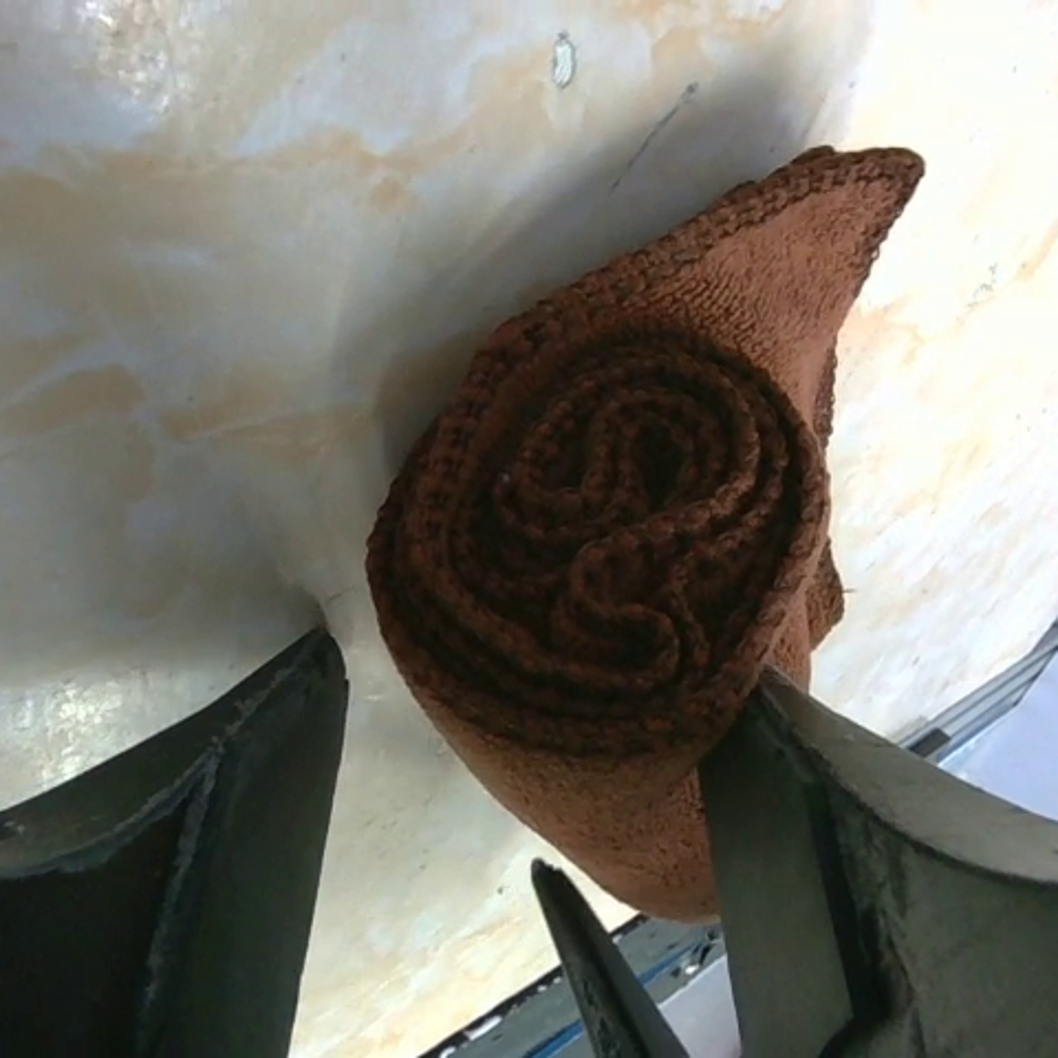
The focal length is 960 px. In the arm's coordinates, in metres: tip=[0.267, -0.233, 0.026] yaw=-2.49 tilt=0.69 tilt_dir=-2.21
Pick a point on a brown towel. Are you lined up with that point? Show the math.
Brown towel: at (602, 560)
Where the gripper would land if lowered straight down: (511, 652)
Gap right in the picture: about 0.003 m
Gap up in the picture: about 0.028 m
Picture right, in the arm's axes = (cos(yaw), sin(yaw)) = (cos(-2.49), sin(-2.49)) = (-0.795, -0.606)
Picture up, in the arm's axes = (-sin(yaw), cos(yaw)) = (0.606, -0.795)
Move = gap right * picture right + gap up * picture up = 0.003 * (-0.795, -0.606) + 0.028 * (0.606, -0.795) = (0.015, -0.024) m
Goal = tip + move = (0.267, -0.233) + (0.015, -0.024) = (0.282, -0.257) m
Distance to move = sqrt(0.015^2 + (-0.024)^2) = 0.028 m
Lined up (within 0.02 m)? 0.028 >= 0.02, so no
